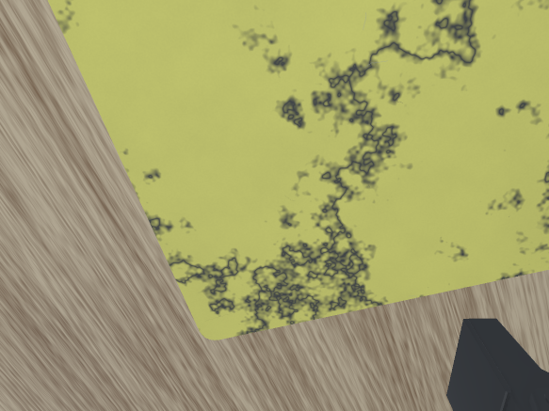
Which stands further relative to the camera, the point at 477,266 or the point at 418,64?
the point at 477,266

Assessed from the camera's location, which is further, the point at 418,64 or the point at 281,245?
the point at 281,245

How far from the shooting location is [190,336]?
0.262 meters

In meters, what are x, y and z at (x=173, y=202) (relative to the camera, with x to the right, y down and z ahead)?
(-0.047, -0.001, 0.226)

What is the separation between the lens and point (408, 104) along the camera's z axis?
0.204 m

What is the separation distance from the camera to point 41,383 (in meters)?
0.279

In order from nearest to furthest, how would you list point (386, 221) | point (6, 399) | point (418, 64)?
point (418, 64) < point (386, 221) < point (6, 399)

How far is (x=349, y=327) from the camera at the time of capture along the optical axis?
0.257 m

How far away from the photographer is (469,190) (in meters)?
0.221

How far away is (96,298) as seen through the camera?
251 mm

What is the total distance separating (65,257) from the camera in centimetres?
24.0

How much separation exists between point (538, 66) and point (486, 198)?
0.195 feet

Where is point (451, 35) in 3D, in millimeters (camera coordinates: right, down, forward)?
(69, -66, 192)

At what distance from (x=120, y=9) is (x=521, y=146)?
0.574ft

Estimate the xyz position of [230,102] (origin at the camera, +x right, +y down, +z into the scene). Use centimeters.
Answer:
(-1.9, -4.3, 20.4)

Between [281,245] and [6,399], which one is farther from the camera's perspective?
[6,399]

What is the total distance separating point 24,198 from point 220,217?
0.304 feet

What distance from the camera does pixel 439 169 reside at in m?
0.217

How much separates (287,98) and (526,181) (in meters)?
0.113

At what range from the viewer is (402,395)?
278mm

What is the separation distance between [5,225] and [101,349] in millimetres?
85

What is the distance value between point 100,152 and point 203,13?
76 mm

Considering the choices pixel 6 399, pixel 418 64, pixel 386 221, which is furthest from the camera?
pixel 6 399
